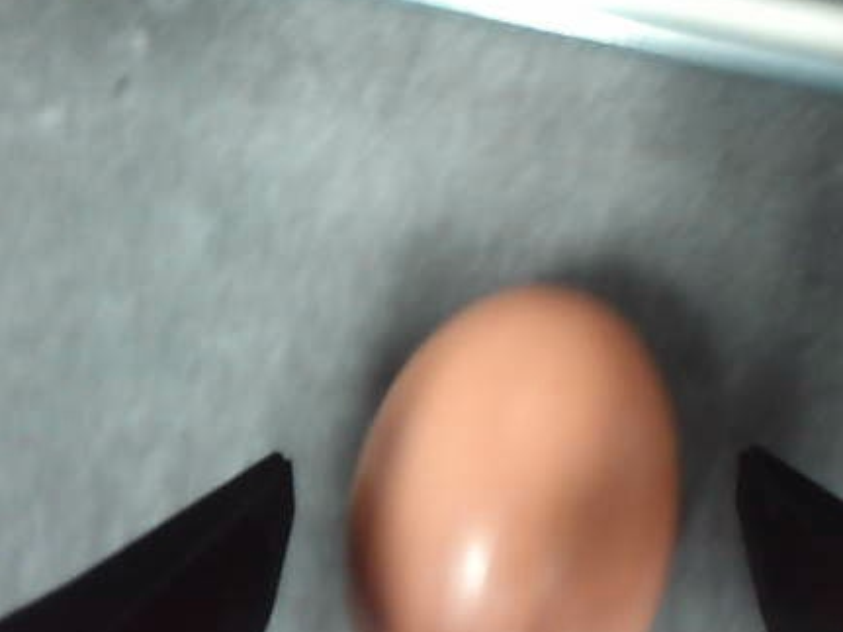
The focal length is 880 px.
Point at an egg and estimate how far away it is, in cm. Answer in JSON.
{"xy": [513, 494], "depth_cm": 10.6}
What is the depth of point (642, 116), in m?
0.148
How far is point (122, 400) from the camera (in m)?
0.151
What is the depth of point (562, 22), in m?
0.133
